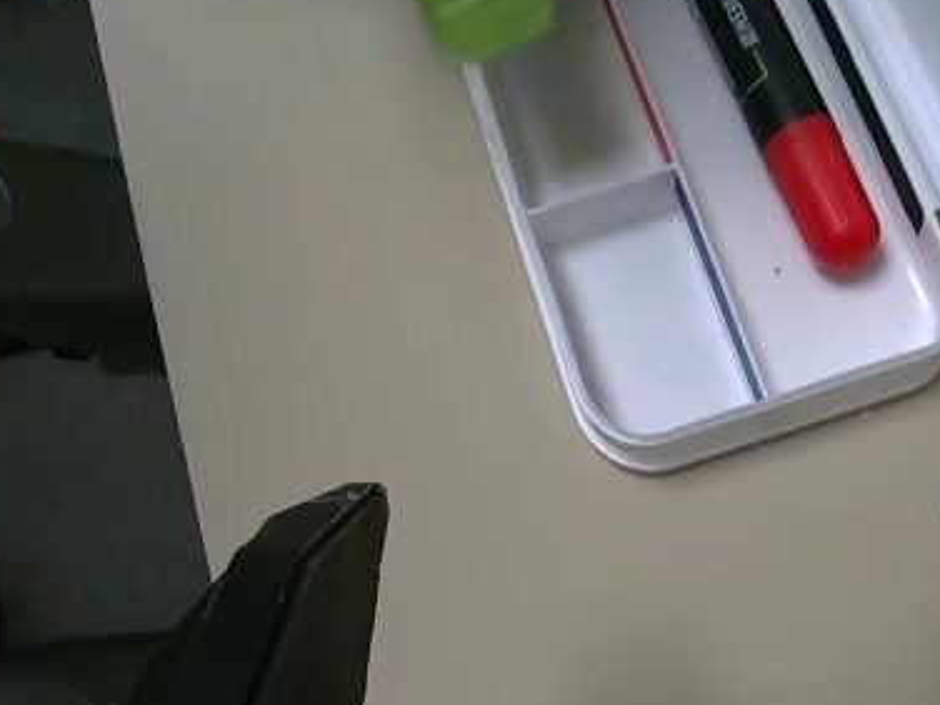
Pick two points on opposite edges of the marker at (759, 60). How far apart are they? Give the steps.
True span ≈ 1.7 cm
Edges: (728, 76), (794, 44)
Span in pixels = sqrt((794 - 728)^2 + (76 - 44)^2) = 73 px
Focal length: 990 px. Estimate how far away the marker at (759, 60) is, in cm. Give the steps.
Distance from the camera = focal length * true span / span in pixels = 990 * 1.7 / 73 = 23.1 cm
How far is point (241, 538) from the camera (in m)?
0.219
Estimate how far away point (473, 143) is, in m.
0.246
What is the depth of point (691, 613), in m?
0.205
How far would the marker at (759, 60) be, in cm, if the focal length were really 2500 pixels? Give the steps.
Distance from the camera = focal length * true span / span in pixels = 2500 * 1.7 / 73 = 58.2 cm
